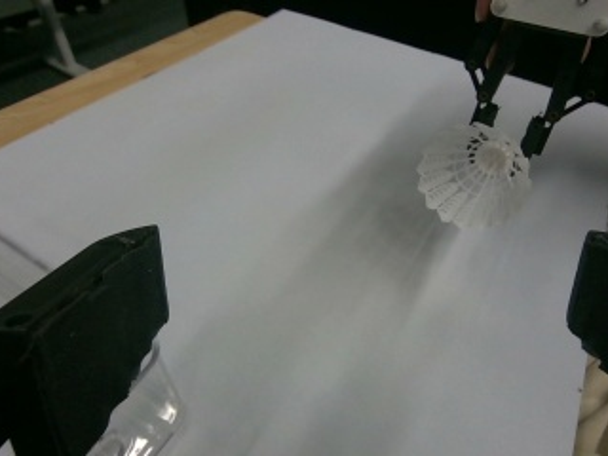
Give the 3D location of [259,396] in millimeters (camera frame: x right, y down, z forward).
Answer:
(-26, 98, 242)

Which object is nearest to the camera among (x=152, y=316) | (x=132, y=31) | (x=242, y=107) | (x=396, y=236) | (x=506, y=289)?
(x=152, y=316)

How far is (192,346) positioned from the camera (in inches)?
10.35

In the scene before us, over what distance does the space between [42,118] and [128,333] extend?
1.573ft

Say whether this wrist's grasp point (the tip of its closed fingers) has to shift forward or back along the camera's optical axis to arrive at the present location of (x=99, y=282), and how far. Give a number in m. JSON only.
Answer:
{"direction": "back", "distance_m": 0.045}

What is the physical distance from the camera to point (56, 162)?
38.1 centimetres

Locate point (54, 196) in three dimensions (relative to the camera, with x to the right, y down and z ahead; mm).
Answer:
(-206, -26, 352)

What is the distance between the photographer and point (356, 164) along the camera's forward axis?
393 millimetres

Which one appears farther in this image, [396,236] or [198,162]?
[198,162]

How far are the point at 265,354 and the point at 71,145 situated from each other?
286mm

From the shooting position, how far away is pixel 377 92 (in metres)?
0.486

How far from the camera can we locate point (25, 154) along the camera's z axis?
38.6 cm

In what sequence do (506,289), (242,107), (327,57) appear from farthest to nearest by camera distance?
1. (327,57)
2. (242,107)
3. (506,289)

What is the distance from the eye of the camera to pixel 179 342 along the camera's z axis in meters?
0.265

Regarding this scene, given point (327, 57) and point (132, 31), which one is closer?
point (327, 57)

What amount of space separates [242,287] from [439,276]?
146mm

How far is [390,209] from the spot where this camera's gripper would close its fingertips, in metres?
0.247

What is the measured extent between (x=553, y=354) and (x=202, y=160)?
0.325 m

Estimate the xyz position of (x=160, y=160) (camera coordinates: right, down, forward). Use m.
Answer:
(-0.132, -0.062, 0.389)

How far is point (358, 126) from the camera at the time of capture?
0.436 m

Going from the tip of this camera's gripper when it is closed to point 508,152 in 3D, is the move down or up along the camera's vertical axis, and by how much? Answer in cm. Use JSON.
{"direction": "up", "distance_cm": 5.4}

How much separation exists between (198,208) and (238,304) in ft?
0.337

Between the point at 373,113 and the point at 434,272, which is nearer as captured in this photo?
the point at 434,272

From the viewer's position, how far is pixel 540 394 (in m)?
0.245

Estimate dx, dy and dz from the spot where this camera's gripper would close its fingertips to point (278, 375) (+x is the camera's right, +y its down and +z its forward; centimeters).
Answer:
(-3.2, 8.2, 13.8)

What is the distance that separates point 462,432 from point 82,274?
23.3cm

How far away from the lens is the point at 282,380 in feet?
0.816
